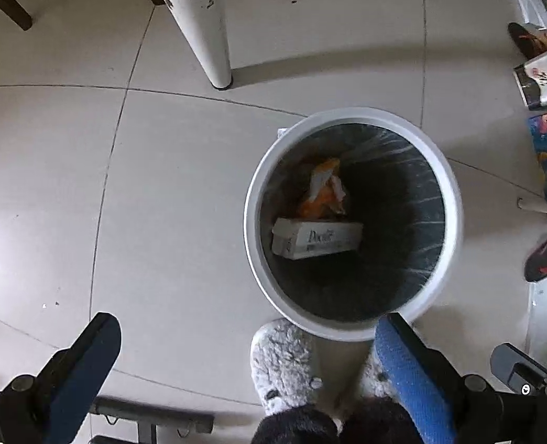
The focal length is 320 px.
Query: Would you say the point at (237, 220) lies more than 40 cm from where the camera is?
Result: yes
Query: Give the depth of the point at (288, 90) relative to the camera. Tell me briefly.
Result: The camera sees the point at (288, 90) at a depth of 56.6 cm.
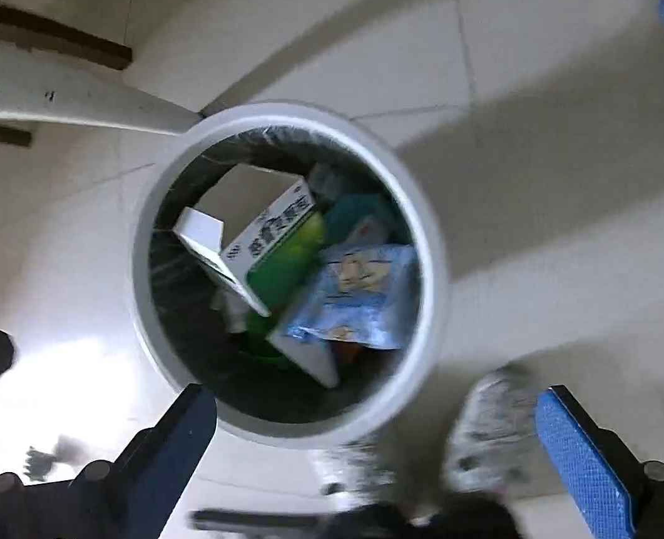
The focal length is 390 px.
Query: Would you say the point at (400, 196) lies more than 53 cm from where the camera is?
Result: no
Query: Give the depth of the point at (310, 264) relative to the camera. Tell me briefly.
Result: The camera sees the point at (310, 264) at a depth of 30.5 cm.
